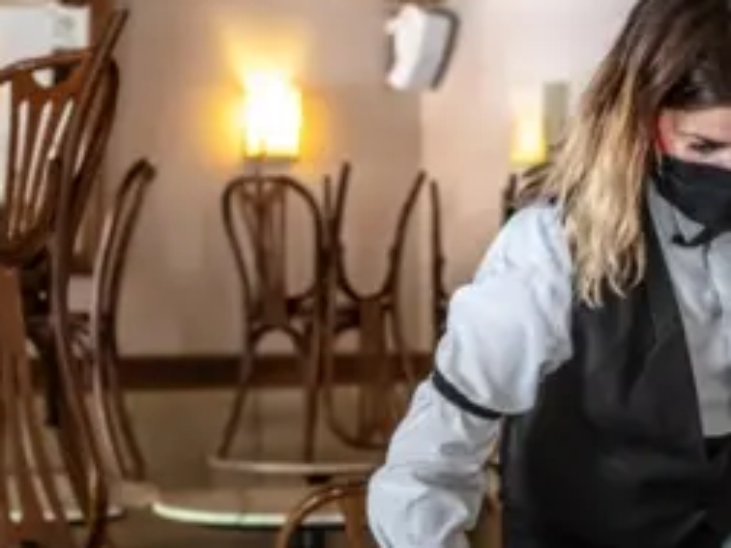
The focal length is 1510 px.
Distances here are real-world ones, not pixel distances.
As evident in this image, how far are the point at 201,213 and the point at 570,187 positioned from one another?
4.71 m

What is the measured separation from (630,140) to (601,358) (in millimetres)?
244

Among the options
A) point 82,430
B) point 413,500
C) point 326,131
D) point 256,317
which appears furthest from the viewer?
point 326,131

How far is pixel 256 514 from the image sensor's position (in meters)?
3.66

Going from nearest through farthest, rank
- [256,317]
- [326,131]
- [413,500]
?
[413,500] < [256,317] < [326,131]

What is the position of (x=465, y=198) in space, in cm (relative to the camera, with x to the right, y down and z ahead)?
(45, -34, 678)

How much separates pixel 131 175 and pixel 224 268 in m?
1.62

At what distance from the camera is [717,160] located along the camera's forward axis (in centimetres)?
160

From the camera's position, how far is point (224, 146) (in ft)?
20.8

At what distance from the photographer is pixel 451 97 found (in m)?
6.85

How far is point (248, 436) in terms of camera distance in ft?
20.1

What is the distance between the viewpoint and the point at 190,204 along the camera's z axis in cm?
622

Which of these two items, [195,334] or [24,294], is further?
[195,334]

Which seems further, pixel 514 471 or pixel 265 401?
pixel 265 401

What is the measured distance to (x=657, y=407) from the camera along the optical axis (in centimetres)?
168

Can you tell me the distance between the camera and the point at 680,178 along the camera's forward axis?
5.33ft

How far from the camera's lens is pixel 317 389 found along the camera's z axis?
540 centimetres

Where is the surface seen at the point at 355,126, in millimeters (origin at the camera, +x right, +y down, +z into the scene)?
(-42, -656, 6763)

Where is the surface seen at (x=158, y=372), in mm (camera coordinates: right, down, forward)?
(-816, 392, 6026)

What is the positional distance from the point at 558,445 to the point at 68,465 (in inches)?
49.8

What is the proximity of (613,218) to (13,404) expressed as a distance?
1.34m

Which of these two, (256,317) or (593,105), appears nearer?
(593,105)

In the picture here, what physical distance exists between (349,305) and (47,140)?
3201mm
